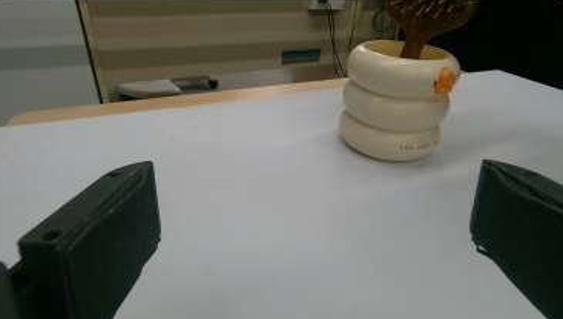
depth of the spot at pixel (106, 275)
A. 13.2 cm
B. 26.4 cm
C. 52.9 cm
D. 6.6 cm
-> D
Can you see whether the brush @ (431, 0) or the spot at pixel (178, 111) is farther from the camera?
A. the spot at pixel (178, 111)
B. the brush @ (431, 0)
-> A
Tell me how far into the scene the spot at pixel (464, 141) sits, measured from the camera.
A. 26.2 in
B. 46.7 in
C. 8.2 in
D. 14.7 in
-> D
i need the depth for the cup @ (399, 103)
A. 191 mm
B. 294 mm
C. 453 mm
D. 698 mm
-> B
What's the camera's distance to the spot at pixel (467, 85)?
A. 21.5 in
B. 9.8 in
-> A
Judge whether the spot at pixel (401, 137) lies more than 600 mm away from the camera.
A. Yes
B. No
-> B
